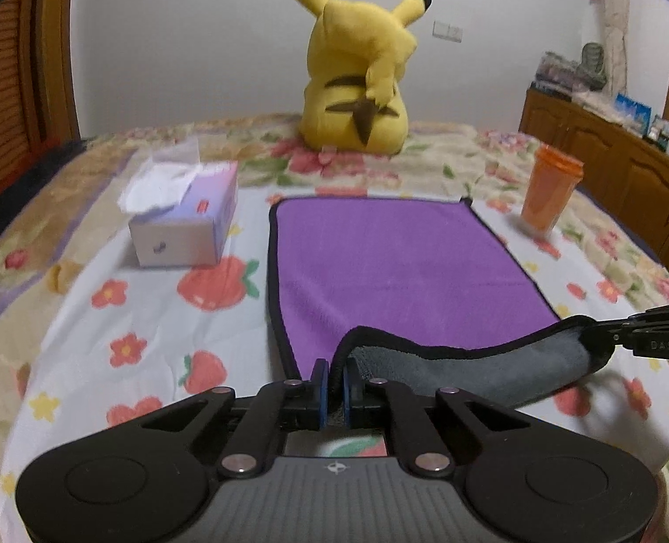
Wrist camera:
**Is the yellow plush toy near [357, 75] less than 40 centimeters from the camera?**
No.

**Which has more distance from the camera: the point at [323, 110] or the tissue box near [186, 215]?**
The point at [323, 110].

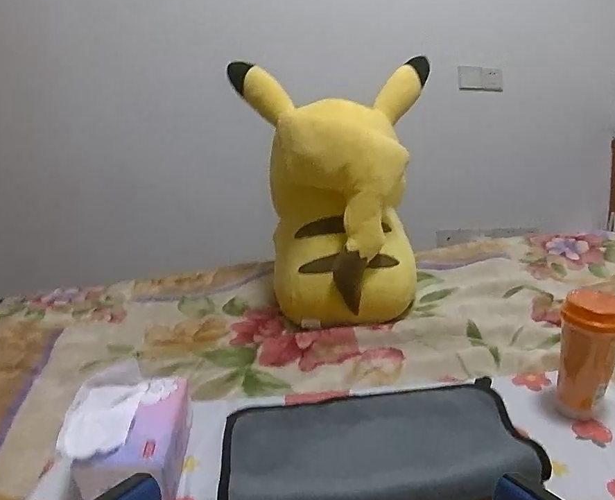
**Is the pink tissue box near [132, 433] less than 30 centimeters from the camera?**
No.

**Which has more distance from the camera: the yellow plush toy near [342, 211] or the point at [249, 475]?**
The yellow plush toy near [342, 211].

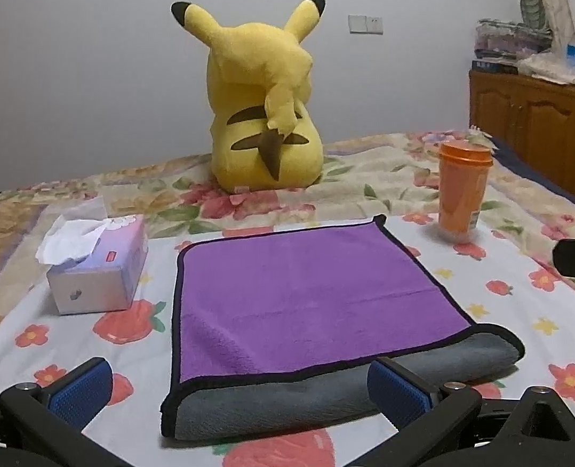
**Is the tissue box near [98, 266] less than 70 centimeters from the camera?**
Yes.

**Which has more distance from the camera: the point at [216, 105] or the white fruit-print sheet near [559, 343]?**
The point at [216, 105].

